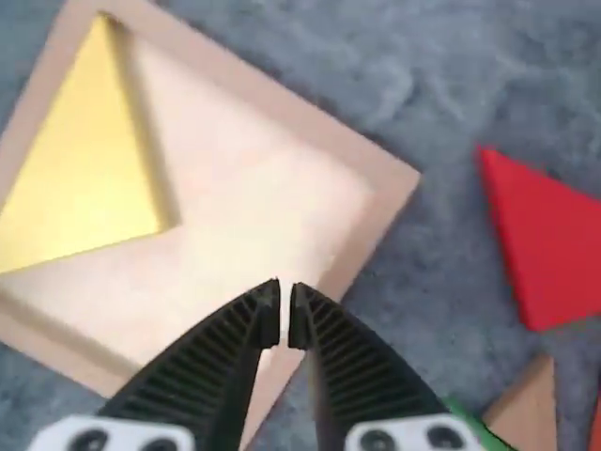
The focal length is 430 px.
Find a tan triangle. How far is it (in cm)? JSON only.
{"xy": [528, 406], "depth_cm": 15.5}
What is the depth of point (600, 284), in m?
0.15
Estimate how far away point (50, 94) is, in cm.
14.3
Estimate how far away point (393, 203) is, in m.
0.15
